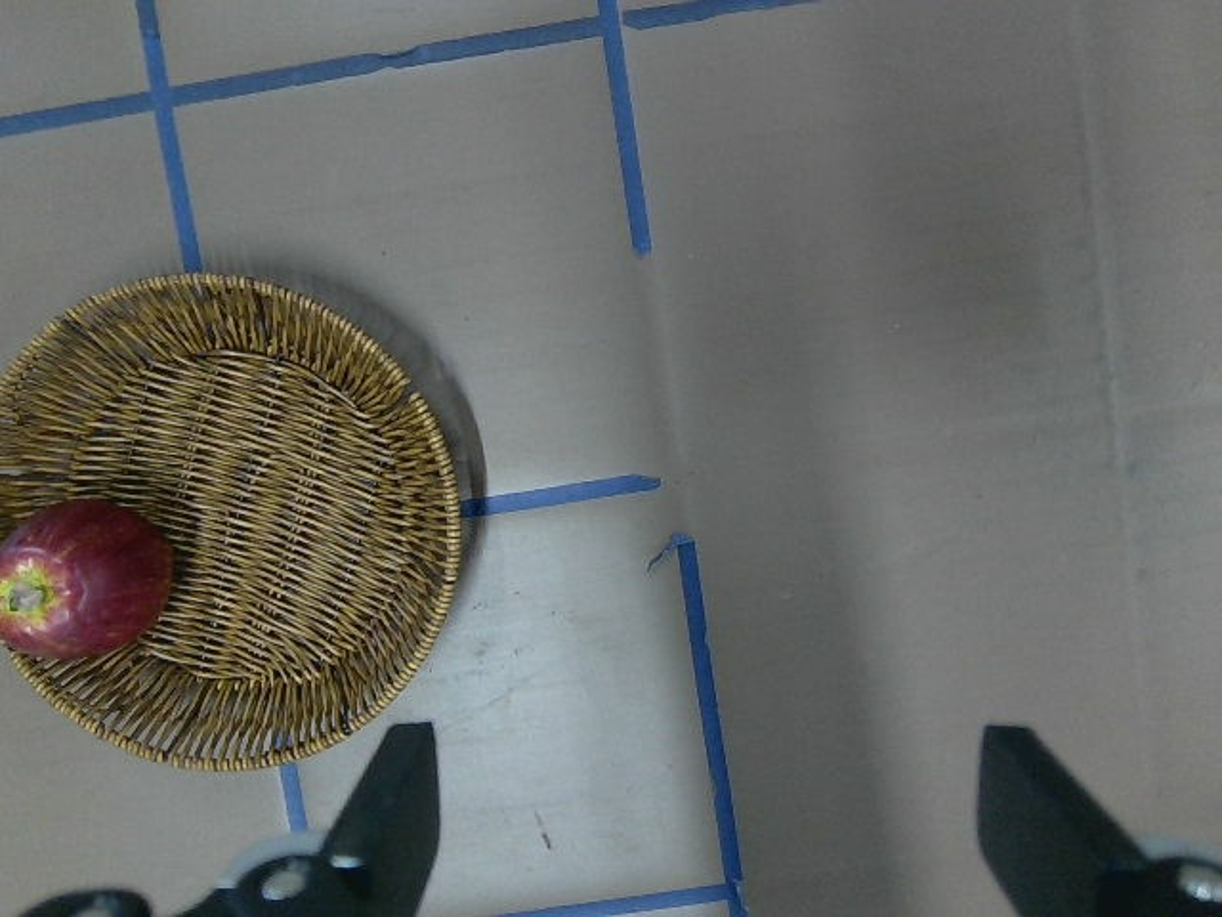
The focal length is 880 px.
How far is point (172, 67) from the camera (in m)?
0.458
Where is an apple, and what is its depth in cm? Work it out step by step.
Position in the image: (86, 564)
Edges: (86, 499), (86, 656)
Size in the image = 656 − 499 = 157 px
Real size ≈ 7.5 cm
Depth = focal length × real size / size in the image = 880 × 7.5 / 157 = 42.0 cm
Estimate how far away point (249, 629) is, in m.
0.475
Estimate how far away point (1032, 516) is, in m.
0.476
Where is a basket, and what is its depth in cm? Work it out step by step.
Position in the image: (210, 402)
Edges: (231, 277), (231, 768)
Size in the image = 768 − 277 = 491 px
Real size ≈ 25.1 cm
Depth = focal length × real size / size in the image = 880 × 25.1 / 491 = 45.0 cm
